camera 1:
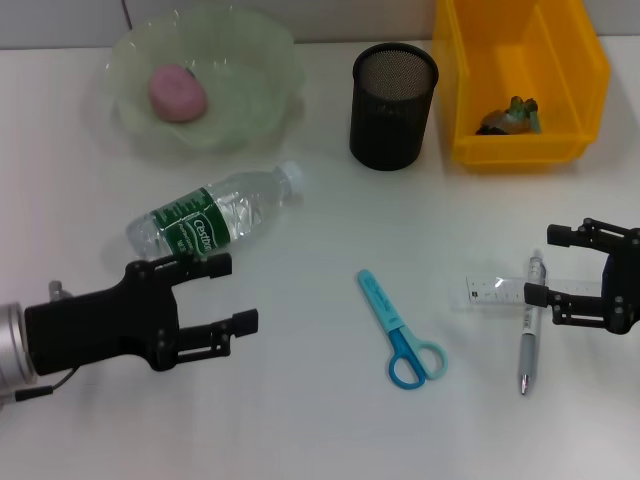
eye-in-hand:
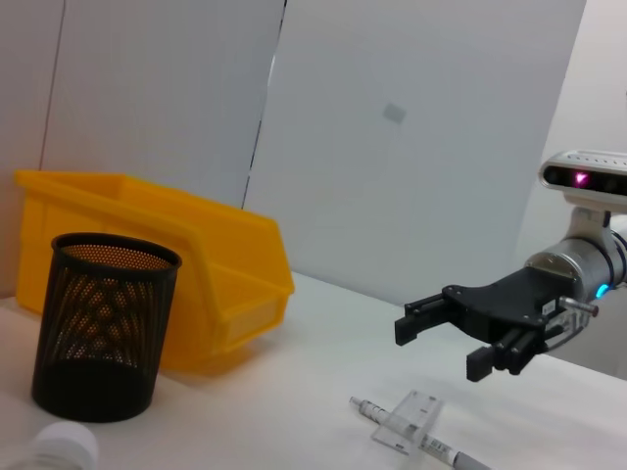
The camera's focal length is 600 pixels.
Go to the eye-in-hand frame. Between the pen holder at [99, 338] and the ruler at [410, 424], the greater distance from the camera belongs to the ruler.
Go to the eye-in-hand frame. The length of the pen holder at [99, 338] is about 0.129 metres.
